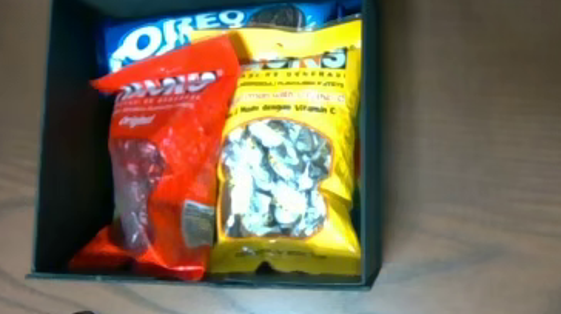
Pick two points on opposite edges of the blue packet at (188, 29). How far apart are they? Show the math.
True span ≈ 15.2 cm
Edge pixels: (102, 49), (319, 1)
Span in pixels = √((319 − 102)² + (49 − 1)²) = 222 px
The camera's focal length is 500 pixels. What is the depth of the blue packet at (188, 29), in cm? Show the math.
Distance from the camera = focal length × true span ÷ span in pixels = 500 × 15.2 ÷ 222 = 34.2 cm
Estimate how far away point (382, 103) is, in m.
0.347
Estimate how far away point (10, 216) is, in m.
0.380
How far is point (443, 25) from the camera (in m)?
0.347
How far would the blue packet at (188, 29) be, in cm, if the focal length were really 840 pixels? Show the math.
Distance from the camera = focal length × true span ÷ span in pixels = 840 × 15.2 ÷ 222 = 57.5 cm
